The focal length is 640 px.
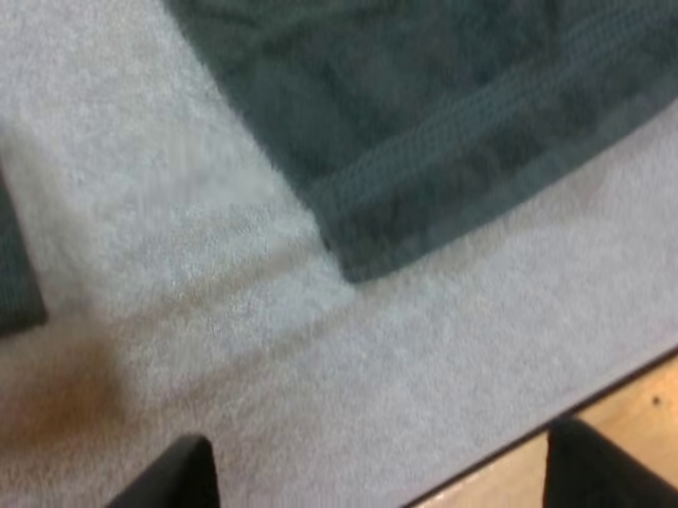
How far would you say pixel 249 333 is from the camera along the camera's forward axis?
1.149 ft

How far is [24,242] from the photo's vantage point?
1.107ft

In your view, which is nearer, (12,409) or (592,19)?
(12,409)

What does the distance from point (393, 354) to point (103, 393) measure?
15.5cm

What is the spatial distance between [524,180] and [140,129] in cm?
21.8

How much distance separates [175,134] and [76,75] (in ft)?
0.198

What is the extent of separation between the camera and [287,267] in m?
0.356

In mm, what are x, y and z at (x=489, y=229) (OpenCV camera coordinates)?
(79, -21, 373)

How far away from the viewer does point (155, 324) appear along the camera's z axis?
34.4cm

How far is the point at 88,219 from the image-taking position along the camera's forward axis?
34.5cm

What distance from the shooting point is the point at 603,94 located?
0.388 meters

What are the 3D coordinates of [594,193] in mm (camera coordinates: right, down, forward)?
(143, -43, 383)

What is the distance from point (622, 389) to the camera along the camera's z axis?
37.2 cm

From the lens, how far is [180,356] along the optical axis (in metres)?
0.345

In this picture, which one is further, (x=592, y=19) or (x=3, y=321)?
(x=592, y=19)

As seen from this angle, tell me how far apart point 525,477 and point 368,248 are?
15.4 centimetres

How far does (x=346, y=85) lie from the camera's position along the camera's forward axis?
36.8 cm

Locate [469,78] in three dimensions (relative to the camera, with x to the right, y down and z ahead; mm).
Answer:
(68, -109, 378)

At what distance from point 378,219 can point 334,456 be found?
13.2cm

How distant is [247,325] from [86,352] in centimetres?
8.3
